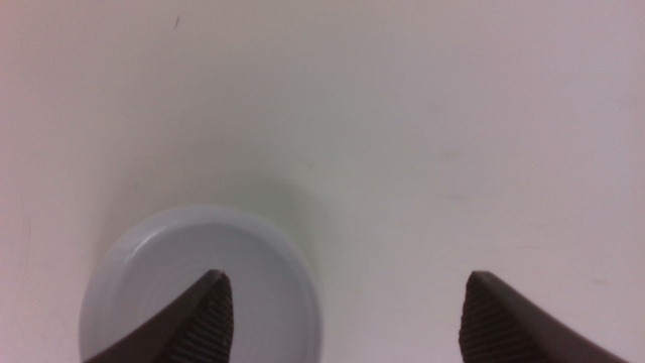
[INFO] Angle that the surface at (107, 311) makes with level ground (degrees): 6°
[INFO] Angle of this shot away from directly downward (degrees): 10°
